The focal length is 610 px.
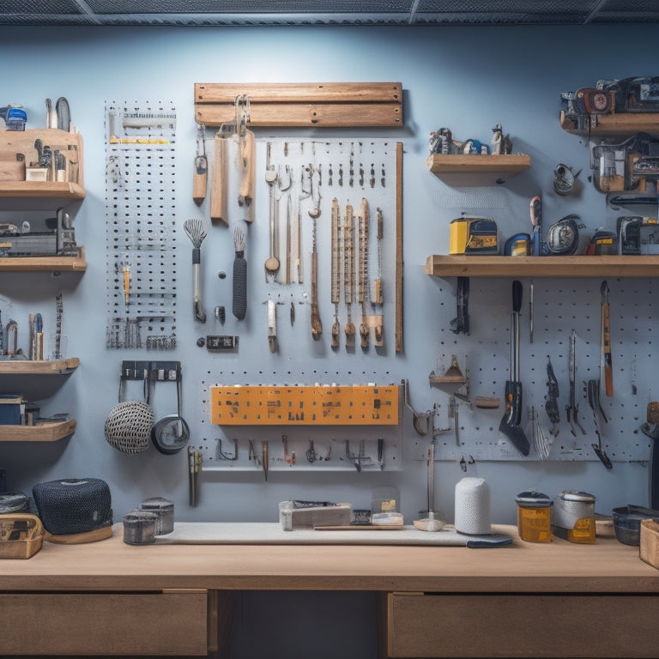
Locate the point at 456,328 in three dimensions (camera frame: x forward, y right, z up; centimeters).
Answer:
(269, 56, 1)

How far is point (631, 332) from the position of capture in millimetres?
2691

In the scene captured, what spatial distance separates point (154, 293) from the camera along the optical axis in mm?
2707

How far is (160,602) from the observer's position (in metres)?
2.04

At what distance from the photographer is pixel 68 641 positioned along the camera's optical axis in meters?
2.03

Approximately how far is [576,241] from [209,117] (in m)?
1.65

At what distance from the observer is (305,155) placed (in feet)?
8.91

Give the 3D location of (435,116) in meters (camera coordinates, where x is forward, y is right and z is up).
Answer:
(2.71, 0.47, 0.95)

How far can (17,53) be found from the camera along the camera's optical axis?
8.88 feet

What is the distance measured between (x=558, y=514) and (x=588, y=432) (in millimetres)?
424

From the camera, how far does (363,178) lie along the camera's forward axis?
271 centimetres

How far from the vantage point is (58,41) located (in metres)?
2.71

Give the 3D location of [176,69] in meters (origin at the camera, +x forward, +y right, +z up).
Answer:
(2.71, -0.68, 1.16)

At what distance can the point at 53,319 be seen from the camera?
271 cm

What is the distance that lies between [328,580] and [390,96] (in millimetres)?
1983

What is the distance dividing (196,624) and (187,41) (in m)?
2.38

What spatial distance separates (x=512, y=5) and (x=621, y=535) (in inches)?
86.5

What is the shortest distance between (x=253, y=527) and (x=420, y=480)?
75cm
